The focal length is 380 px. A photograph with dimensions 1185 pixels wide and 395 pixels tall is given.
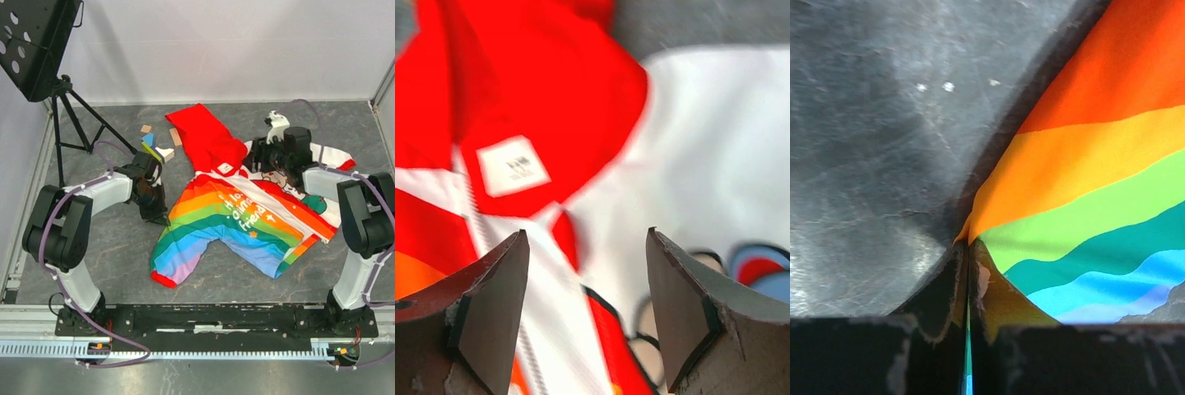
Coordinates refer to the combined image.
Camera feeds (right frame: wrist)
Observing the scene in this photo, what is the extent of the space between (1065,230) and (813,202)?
0.099m

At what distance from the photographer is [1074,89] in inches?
4.53

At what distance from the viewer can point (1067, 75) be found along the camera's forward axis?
11.4cm

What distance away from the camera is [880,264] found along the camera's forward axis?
139mm

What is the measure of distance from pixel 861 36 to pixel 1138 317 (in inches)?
10.84

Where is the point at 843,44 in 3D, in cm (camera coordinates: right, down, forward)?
(-3.3, -3.5, 8.5)

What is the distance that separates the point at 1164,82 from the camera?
12.1 cm

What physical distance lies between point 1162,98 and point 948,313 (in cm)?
9.9

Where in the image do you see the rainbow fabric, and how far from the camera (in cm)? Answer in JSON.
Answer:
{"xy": [1156, 163], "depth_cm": 15.1}

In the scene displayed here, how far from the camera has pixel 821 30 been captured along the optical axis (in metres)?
0.082

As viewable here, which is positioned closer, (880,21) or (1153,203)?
(880,21)

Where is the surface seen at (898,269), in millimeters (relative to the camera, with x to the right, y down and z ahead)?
(-35, 28, 145)

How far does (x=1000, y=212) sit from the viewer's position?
0.136m

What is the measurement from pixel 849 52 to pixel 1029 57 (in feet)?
0.160

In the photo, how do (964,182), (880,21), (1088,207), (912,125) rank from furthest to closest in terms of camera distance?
(1088,207) > (964,182) > (912,125) > (880,21)

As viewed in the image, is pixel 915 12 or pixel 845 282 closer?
pixel 915 12

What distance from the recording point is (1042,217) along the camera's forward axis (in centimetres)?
14.6

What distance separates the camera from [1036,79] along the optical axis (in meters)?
0.113
